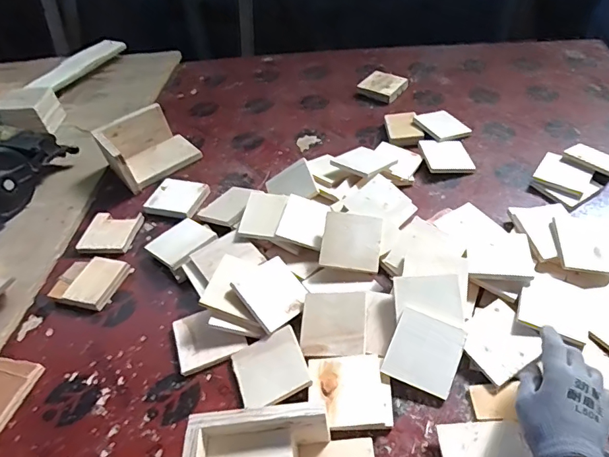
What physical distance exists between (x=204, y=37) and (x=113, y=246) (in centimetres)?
145.3

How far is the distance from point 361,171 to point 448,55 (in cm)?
53.9

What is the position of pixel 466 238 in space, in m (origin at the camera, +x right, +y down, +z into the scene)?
(0.243, 0.014, 0.663)

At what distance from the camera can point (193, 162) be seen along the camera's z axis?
3.118ft

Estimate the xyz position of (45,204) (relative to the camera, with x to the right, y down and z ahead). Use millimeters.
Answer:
(-475, -43, 903)

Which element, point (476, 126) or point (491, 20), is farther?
point (491, 20)

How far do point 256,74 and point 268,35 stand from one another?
1.14 meters

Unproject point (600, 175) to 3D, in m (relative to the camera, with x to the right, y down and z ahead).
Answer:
(0.525, -0.093, 0.766)

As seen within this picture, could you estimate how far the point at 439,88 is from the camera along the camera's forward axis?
1.03 meters

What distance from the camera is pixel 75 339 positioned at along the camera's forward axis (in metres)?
0.68

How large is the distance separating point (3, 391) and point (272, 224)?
40.8 cm

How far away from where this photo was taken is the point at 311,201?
75.0 cm

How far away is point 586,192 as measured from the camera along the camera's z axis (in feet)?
2.46

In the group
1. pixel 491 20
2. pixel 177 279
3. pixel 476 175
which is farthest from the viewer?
pixel 491 20

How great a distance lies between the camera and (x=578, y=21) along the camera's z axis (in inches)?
85.37

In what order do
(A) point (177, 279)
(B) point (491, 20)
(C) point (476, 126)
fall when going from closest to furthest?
(A) point (177, 279) → (C) point (476, 126) → (B) point (491, 20)

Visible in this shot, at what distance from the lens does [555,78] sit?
102.8 centimetres

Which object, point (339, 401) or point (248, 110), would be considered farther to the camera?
point (248, 110)

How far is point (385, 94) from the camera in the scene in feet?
3.36

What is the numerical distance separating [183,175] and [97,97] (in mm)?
405

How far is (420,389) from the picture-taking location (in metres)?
0.56

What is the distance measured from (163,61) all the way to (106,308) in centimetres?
73.2

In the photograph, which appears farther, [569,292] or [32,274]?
[32,274]
